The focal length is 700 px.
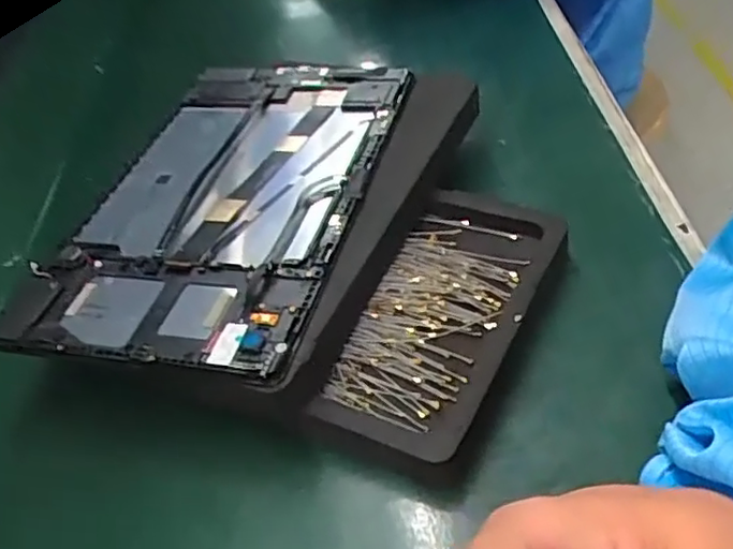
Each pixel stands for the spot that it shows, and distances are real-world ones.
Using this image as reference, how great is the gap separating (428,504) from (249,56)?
2.000 feet

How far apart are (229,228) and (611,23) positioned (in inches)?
22.25

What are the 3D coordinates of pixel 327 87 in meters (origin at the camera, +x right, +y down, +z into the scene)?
(-0.024, -0.117, 0.435)

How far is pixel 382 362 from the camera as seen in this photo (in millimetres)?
316

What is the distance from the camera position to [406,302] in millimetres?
335

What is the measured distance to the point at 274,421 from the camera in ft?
0.99

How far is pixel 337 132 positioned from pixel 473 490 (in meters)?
0.22

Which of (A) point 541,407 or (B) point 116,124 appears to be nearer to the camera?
(A) point 541,407

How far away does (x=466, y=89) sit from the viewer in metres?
0.42

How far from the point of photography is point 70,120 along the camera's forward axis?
89.0 centimetres

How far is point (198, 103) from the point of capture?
456 millimetres

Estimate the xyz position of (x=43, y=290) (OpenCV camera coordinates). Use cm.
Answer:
(-15.4, 0.7, 34.2)

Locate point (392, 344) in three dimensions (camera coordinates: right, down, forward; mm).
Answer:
(12, 32, 321)

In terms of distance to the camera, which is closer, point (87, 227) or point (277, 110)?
point (87, 227)

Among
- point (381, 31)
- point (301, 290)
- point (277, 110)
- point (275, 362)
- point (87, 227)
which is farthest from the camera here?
point (381, 31)

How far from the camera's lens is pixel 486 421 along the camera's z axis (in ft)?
0.98

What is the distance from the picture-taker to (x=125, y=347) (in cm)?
30.8

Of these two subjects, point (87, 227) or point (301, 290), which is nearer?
point (301, 290)

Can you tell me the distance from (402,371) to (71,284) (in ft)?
0.55

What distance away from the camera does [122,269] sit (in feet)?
1.14

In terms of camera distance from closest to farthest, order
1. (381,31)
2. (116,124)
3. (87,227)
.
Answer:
(87,227) < (381,31) < (116,124)

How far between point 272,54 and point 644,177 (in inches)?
19.06

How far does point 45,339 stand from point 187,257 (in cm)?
7.1
